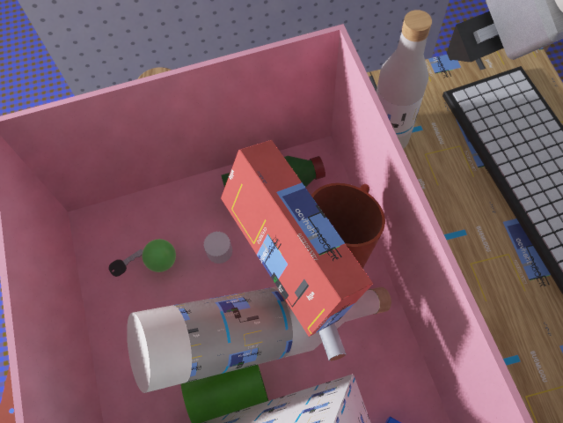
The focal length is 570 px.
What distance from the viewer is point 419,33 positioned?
619 millimetres

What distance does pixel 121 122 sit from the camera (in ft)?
2.15

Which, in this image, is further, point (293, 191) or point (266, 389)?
point (266, 389)

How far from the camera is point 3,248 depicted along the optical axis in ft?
1.75

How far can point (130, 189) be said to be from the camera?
0.79m

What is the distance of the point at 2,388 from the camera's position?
1584mm

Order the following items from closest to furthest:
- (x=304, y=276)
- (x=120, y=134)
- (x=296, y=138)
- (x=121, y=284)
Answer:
(x=304, y=276), (x=120, y=134), (x=121, y=284), (x=296, y=138)

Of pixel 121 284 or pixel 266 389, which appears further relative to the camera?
pixel 121 284

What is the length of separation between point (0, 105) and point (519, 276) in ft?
6.11

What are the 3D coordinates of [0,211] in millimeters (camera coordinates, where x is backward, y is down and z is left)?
(-551, 0, 272)

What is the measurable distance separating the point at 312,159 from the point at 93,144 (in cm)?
28.0

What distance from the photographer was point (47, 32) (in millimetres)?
1012

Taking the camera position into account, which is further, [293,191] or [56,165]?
[56,165]

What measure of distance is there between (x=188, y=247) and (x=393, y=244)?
10.71 inches

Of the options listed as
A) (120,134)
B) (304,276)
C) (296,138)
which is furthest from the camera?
(296,138)

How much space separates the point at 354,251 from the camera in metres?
0.56

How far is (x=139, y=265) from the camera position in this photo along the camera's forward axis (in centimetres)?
75.4

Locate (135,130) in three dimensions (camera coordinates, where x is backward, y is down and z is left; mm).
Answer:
(-679, -96, 174)

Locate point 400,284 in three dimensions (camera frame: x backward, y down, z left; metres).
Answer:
(-0.695, 0.089, -0.146)

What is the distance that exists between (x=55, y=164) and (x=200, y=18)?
50.4cm

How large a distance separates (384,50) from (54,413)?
104.0cm

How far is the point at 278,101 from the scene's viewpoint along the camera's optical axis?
0.72 meters

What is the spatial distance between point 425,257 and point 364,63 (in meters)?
0.84
